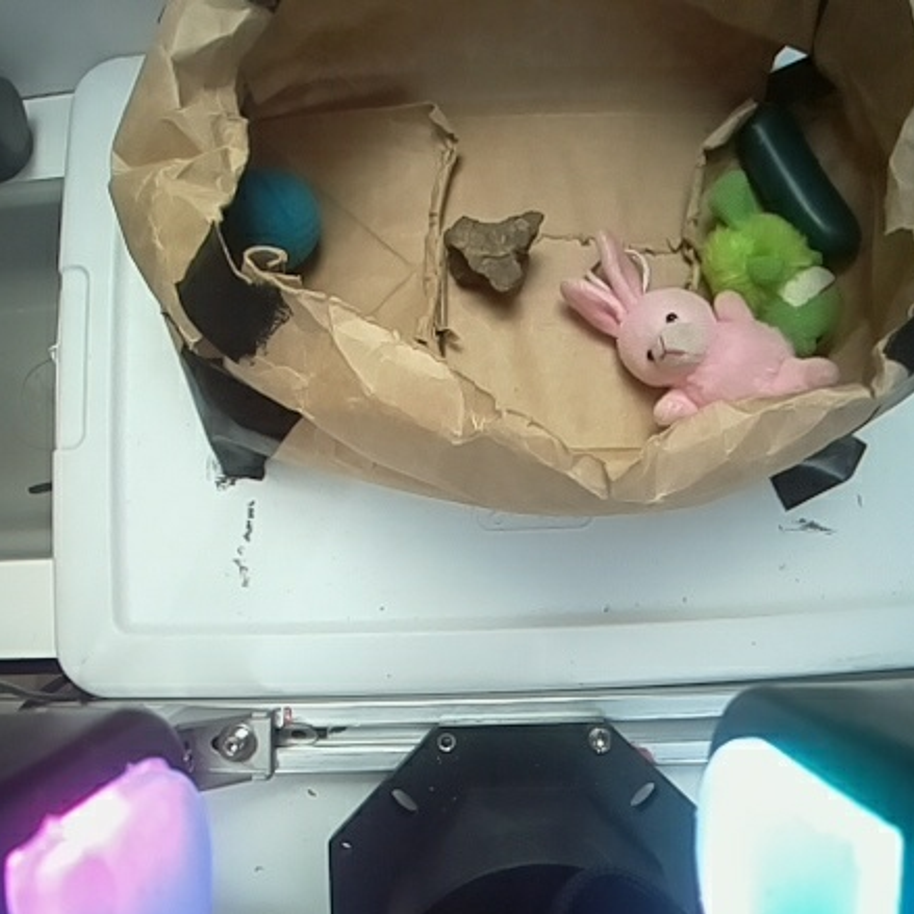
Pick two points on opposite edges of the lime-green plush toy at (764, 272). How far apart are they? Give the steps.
Actual span ≈ 6.0 cm
Edges: (718, 223), (823, 335)
Span in pixels = √((823 − 718)² + (335 − 223)²) = 154 px
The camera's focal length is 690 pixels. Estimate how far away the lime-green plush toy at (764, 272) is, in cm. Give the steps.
Depth = focal length × actual span / span in pixels = 690 × 6.0 / 154 = 26.9 cm
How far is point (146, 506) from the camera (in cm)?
29.0
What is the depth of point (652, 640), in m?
0.28
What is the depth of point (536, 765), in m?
0.26
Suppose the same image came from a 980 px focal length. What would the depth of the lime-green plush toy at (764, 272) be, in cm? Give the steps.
Depth = focal length × actual span / span in pixels = 980 × 6.0 / 154 = 38.2 cm
